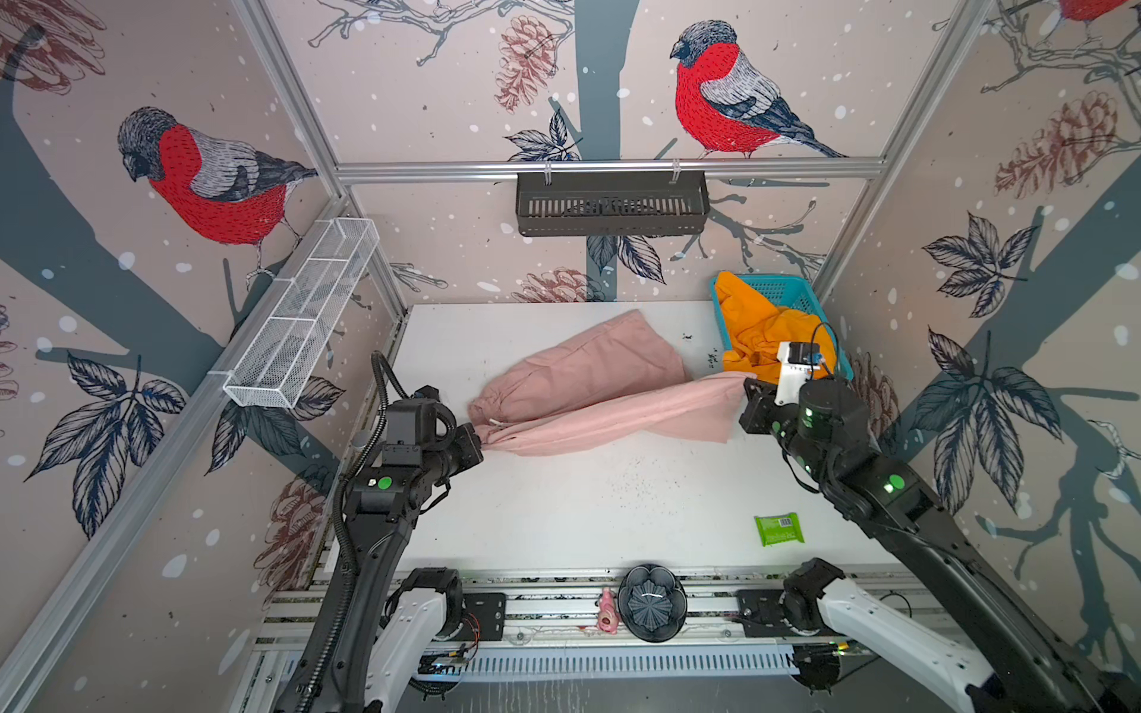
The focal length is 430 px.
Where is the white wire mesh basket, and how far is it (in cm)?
(302, 306), 80.2 cm
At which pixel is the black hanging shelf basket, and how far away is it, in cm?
(674, 201), 95.6 cm
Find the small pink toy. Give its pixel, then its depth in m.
(609, 616), 0.713 m
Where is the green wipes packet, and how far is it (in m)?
(785, 527), 0.833 m
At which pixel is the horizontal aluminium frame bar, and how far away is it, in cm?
(538, 172), 91.4 cm
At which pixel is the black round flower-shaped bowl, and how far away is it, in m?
(652, 602), 0.750 m
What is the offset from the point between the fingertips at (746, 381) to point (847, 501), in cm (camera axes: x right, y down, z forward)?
2.3, 11.1, -23.3
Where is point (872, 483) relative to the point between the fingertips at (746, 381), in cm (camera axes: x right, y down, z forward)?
4.5, 8.9, -24.1
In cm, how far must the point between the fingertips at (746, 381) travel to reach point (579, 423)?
28.5
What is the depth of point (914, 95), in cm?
83.7
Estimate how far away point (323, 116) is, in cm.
87.1
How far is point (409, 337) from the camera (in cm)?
117.0
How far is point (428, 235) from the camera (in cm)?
108.2
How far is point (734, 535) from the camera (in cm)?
83.3
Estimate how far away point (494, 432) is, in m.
0.782
